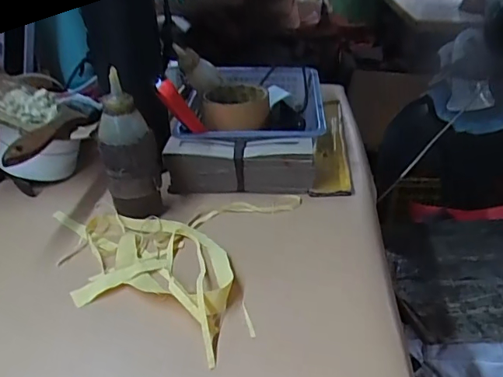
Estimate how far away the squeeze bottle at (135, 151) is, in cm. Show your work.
Opposite edges: (110, 67), (147, 217)
Actual size ~ 14.9 cm
Size in pixels = sqrt((147 - 110)**2 + (217 - 67)**2) = 154 px
Focal length ~ 480 px
Distance = focal length * actual size / size in pixels = 480 * 14.9 / 154 = 46.4 cm
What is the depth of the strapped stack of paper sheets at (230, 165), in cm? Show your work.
Opposite edges: (164, 164), (314, 164)
Actual size ~ 16.4 cm
Size in pixels = 314 - 164 = 150 px
Distance = focal length * actual size / size in pixels = 480 * 16.4 / 150 = 52.5 cm
